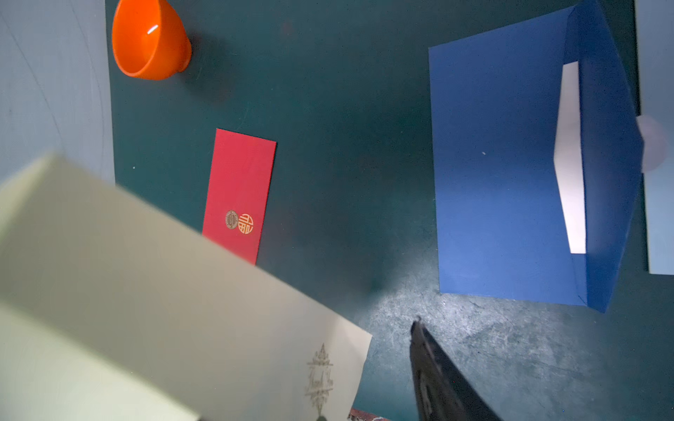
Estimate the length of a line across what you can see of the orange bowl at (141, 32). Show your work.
True size ≈ 11.0 cm
Edge pixels: (111, 39), (188, 39)
Apparent size = 188 − 111 = 77 px
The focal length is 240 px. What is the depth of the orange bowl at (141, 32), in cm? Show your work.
Depth = focal length × true size / apparent size = 240 × 11.0 / 77 = 34.3 cm
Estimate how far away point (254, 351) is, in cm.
7.8
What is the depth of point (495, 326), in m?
0.210
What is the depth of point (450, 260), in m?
0.222
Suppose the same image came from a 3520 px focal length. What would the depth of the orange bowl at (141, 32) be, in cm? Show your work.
Depth = focal length × true size / apparent size = 3520 × 11.0 / 77 = 502.9 cm
